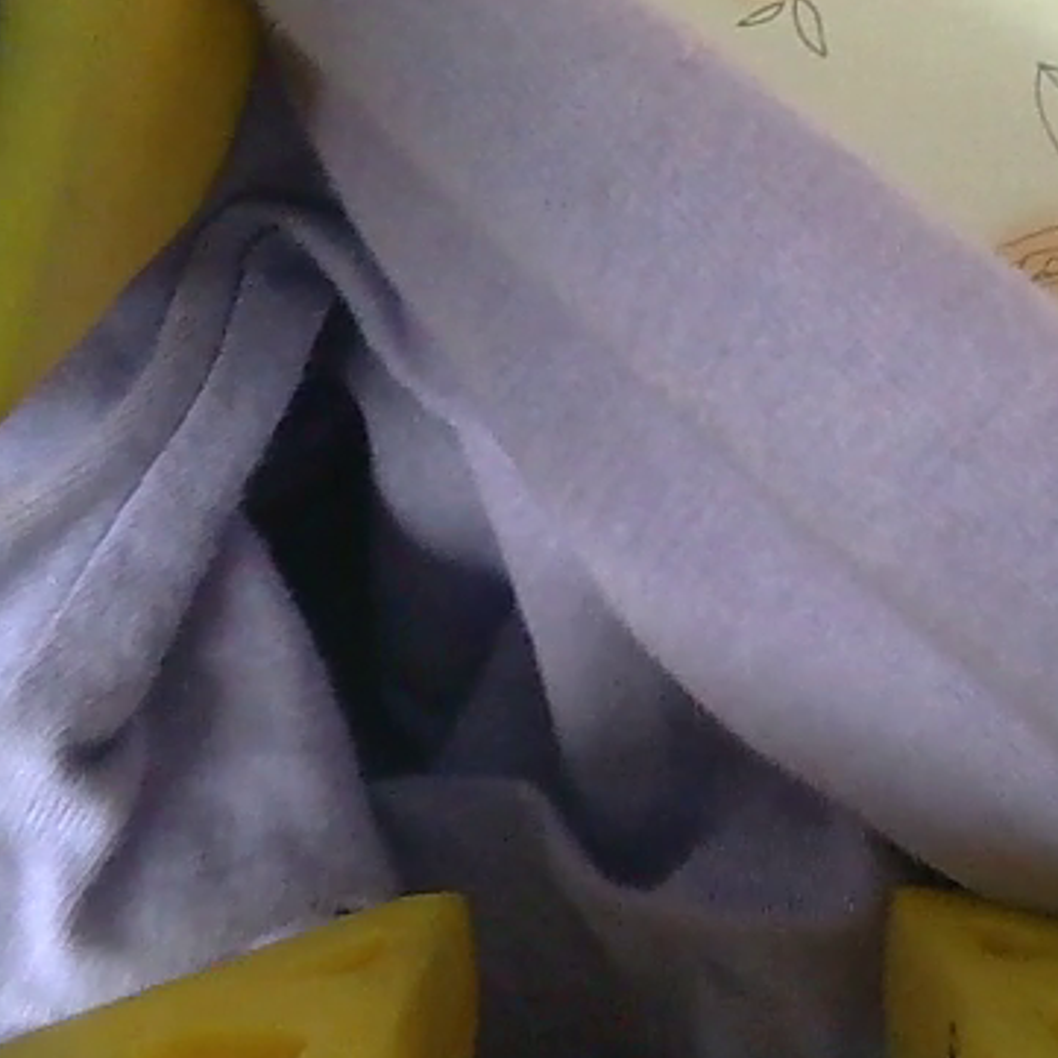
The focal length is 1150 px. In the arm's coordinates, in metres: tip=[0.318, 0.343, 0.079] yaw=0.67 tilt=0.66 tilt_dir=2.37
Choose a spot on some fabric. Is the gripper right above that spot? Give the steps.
Fabric: at (789, 570)
Going straight down, the gripper lands at: (681, 936)
Error right in the picture ≈ 0.010 m
Error up in the picture ≈ 0.027 m
Picture right, in the arm's axes = (cos(yaw), sin(yaw)) = (cos(0.67), sin(0.67)) = (0.784, 0.621)
Picture up, in the arm's axes = (-sin(yaw), cos(yaw)) = (-0.621, 0.784)
Move = error right × picture right + error up × picture up = 0.010 × (0.784, 0.621) + 0.027 × (-0.621, 0.784) = (-0.009, 0.027) m
New position = tip + move = (0.318, 0.343) + (-0.009, 0.027) = (0.309, 0.370) m
Length of the move = √((-0.009)² + 0.027²) = 0.028 m
Lined up (within 0.02 m)? 0.028 ≥ 0.02, so no
